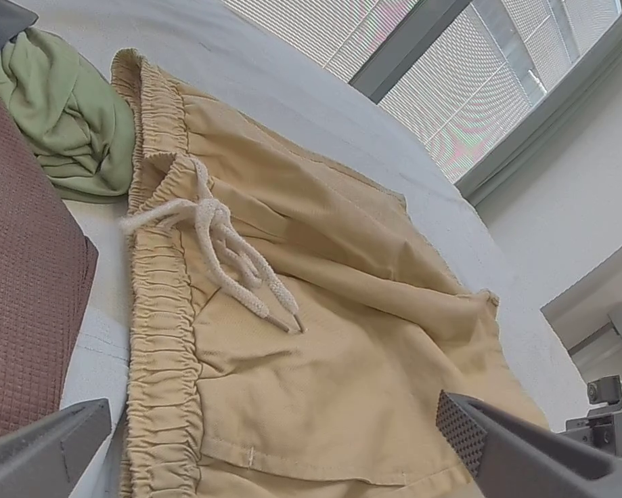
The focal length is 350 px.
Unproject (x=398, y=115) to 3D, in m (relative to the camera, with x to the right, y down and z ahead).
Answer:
(0.421, -0.621, 1.575)

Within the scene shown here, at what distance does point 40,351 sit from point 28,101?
0.141 metres

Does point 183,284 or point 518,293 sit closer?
point 183,284

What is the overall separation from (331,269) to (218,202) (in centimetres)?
10.5

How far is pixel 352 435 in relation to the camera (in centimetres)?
18.7

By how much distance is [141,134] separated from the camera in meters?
0.198

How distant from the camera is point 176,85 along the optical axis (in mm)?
230

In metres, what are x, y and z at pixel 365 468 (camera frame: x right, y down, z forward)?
(0.033, 0.123, 0.180)

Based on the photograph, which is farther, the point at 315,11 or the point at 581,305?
the point at 581,305

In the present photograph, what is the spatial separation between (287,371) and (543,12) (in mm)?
2068

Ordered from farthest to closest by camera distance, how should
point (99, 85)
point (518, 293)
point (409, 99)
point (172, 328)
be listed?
point (409, 99)
point (518, 293)
point (99, 85)
point (172, 328)

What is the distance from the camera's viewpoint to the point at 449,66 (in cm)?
143.9

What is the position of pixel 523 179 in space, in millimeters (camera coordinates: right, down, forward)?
(1264, -388, 1904)

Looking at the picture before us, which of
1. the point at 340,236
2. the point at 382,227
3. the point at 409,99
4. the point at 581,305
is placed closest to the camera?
the point at 340,236

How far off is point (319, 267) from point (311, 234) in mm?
25

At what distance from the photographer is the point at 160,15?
427 millimetres

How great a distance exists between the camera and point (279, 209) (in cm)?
22.7

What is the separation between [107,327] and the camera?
0.451ft

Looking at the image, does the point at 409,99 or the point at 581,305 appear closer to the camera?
the point at 409,99

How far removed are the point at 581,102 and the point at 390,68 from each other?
1.275 meters

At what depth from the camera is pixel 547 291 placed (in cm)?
175.8

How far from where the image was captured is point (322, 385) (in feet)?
0.618

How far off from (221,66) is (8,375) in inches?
19.00
